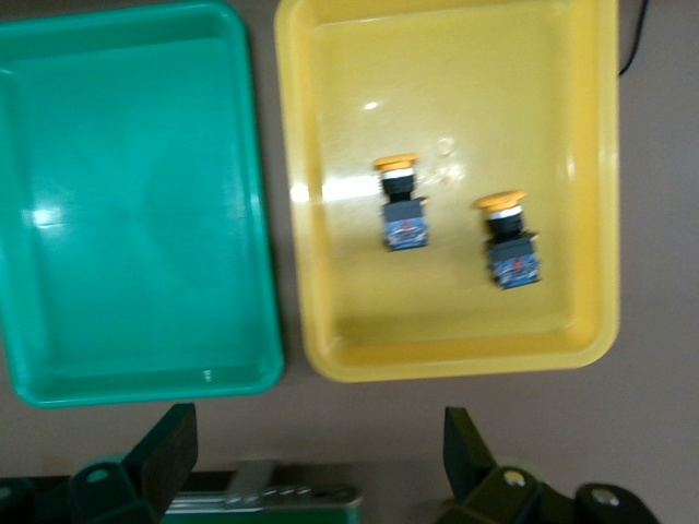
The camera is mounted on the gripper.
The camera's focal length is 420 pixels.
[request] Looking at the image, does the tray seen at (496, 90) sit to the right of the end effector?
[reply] yes
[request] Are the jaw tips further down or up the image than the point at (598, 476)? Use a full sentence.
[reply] The jaw tips are further up in the image.
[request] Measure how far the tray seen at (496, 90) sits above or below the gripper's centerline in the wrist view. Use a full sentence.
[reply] In the wrist camera image, the vertical offset of the tray seen at (496, 90) from the gripper's pointing line is 185 mm up.
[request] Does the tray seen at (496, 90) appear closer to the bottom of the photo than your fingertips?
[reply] No.
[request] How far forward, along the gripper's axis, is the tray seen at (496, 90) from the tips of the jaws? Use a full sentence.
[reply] Looking down the gripper's axis, the fingertips are behind the tray seen at (496, 90) by 217 mm.
